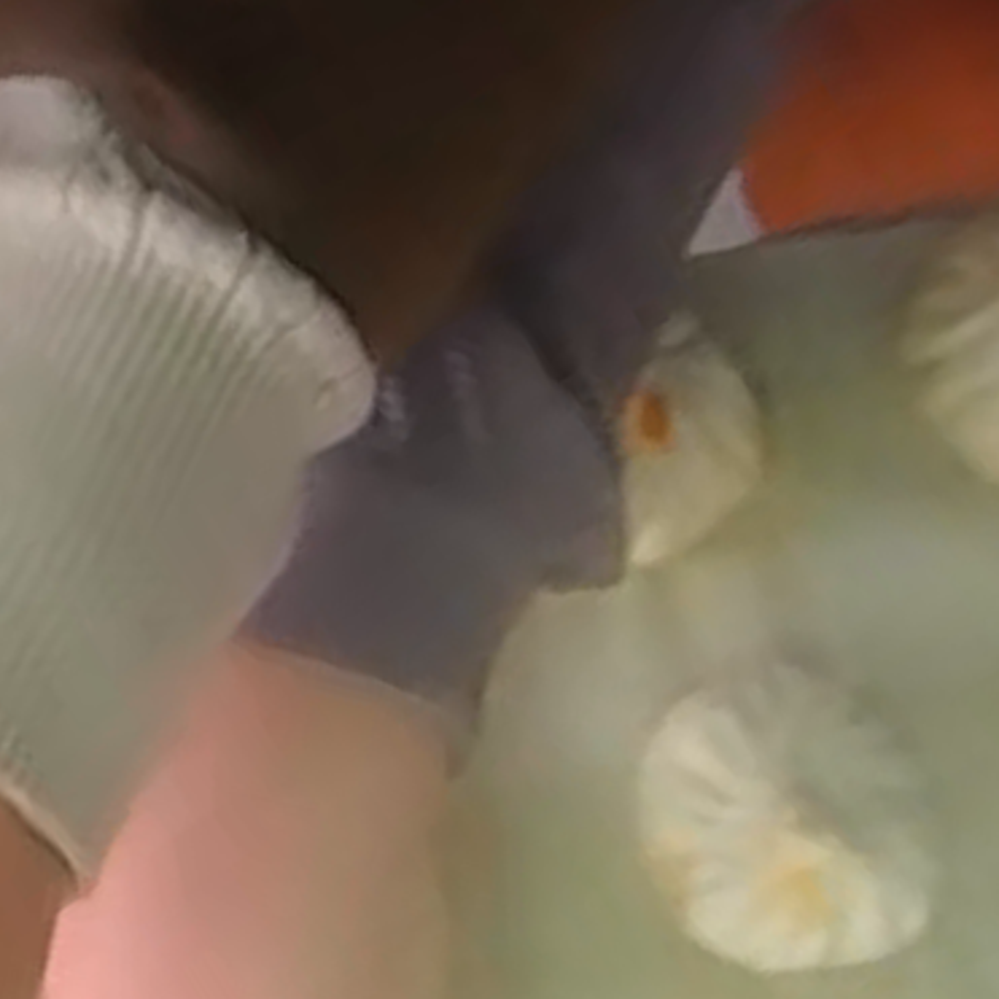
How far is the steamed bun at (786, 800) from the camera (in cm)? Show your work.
Endpoints: (784, 660), (784, 977)
Real size ≈ 5.9 cm
Size in the image = 977 - 660 = 317 px
Focal length ≈ 2040 px
Depth = focal length * real size / size in the image = 2040 * 5.9 / 317 = 38.0 cm
